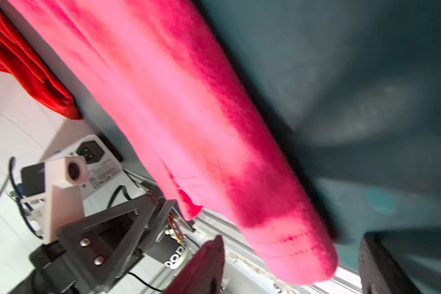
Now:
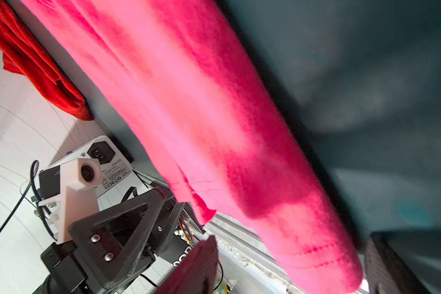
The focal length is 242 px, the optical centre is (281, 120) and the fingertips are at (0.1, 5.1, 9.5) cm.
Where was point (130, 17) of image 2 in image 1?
[108, 12]
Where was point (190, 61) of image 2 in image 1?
[165, 55]
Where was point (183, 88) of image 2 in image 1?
[161, 79]
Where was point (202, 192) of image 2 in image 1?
[187, 188]
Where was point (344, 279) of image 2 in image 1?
[319, 267]
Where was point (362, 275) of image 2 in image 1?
[337, 264]
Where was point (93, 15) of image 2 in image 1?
[74, 11]
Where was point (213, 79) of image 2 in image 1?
[188, 72]
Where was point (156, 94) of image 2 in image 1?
[138, 89]
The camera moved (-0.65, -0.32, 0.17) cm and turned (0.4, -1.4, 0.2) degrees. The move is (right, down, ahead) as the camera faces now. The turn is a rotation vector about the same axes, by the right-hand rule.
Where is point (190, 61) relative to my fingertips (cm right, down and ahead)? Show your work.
Same point in image 1: (165, 55)
Lens distortion: small
Corrected for the turn = (165, 55) rotated by (-0.4, 1.4, -0.2) degrees = (172, 58)
Parallax in x = 172 - 190 = -18 px
Pixels from centre = 172 - 281 = -109 px
Depth = (focal length * move right - pixels from centre * move ahead) / parallax = (242 * (-0.65) - (-109) * 0.17) / (-18) = (-157.3 - (-18.53)) / (-18) = -138.77 / (-18) = 7.7 cm
Right of the camera = (x - centre x) * depth / focal length = (190 - 281) * 7.7 / 242 = -2.9 cm
Down from the camera = (y - centre y) * depth / focal length = (61 - 120) * 7.7 / 242 = -1.9 cm
From the fingertips = (right, down, depth) - fingertips = (-2.9, -1.9, 7.7) - (0.1, 5.1, 9.5) = (-3.0, -7.0, -1.8) cm
Between the fingers? no
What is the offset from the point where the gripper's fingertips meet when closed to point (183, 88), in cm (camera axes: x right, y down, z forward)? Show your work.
Same point in image 1: (161, 79)
Lens distortion: small
Corrected for the turn = (161, 79) rotated by (-0.4, 1.4, -0.2) degrees = (168, 82)
Parallax in x = 168 - 183 = -15 px
Pixels from centre = 168 - 281 = -113 px
Depth = (focal length * move right - pixels from centre * move ahead) / parallax = (242 * (-0.65) - (-113) * 0.17) / (-15) = (-157.3 - (-19.21)) / (-15) = -138.09 / (-15) = 9.2 cm
Right of the camera = (x - centre x) * depth / focal length = (183 - 281) * 9.2 / 242 = -3.7 cm
Down from the camera = (y - centre y) * depth / focal length = (88 - 120) * 9.2 / 242 = -1.2 cm
From the fingertips = (right, down, depth) - fingertips = (-3.7, -1.2, 9.2) - (0.1, 5.1, 9.5) = (-3.8, -6.3, -0.3) cm
Between the fingers? no
